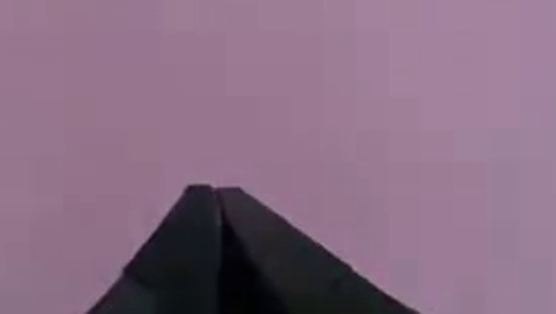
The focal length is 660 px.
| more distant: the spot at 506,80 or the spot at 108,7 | The spot at 506,80 |
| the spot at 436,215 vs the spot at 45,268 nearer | The spot at 45,268 |
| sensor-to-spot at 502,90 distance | 0.141 meters |
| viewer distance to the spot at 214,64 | 0.124 meters |
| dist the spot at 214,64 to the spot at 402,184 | 0.043 meters |
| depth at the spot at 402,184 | 0.134 meters |
